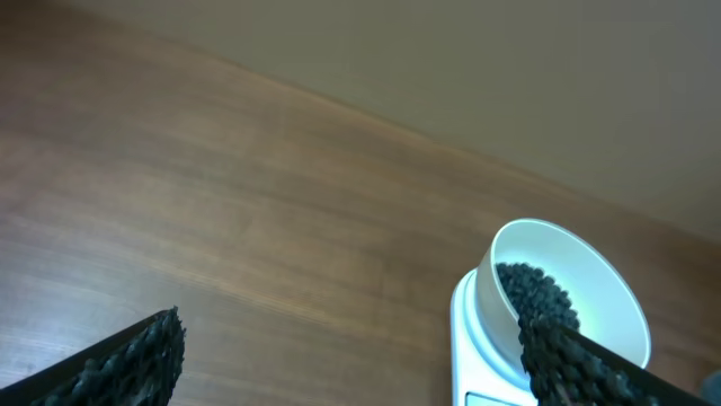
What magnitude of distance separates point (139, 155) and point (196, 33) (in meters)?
0.26

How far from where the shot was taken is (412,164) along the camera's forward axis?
22.37 inches

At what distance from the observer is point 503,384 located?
0.35 meters

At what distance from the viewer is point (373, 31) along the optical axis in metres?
0.53

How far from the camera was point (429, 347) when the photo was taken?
1.236ft

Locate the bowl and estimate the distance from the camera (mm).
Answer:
(559,305), 391 mm

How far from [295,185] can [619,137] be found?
522 millimetres

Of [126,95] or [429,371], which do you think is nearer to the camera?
[429,371]

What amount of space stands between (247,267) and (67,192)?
19.6 cm

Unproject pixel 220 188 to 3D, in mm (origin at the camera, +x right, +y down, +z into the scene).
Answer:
(-165, -17, 425)

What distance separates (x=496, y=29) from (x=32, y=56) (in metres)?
0.61

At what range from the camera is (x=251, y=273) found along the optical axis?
36.9 centimetres

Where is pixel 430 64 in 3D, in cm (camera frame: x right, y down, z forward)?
(10.4, -21.0, 55.1)

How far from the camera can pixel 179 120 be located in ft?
1.56

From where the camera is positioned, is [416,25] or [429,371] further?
[416,25]

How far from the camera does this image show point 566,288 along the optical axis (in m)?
0.42

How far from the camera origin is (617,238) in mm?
614

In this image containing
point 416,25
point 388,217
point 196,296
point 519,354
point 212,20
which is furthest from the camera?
point 212,20
